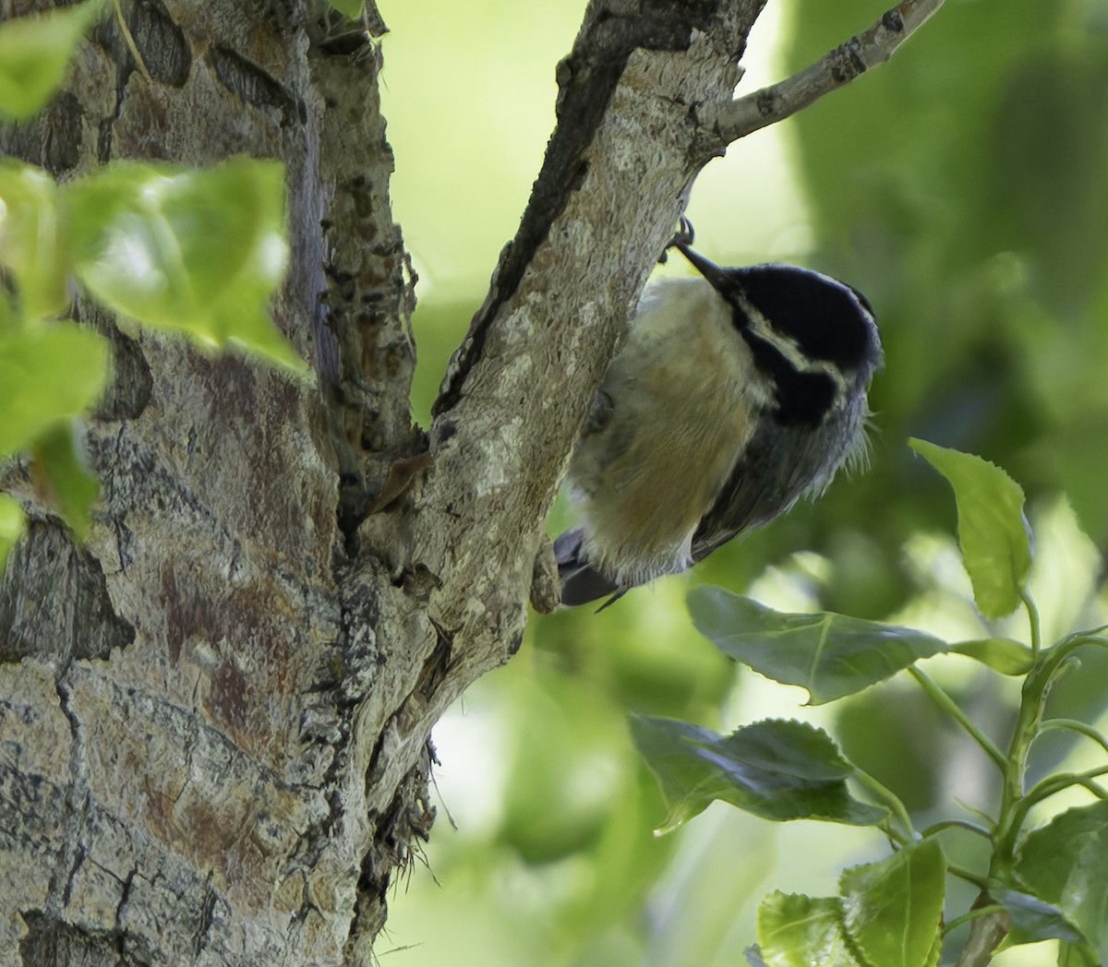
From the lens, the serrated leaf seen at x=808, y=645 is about 34.8 centimeters away.
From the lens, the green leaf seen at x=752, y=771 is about 35.2 centimeters away.
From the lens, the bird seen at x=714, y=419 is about 44.2 centimeters away.
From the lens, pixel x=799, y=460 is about 47.1 centimeters away.
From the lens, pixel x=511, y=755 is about 48.6 centimeters away.
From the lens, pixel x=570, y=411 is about 32.5 centimeters away.
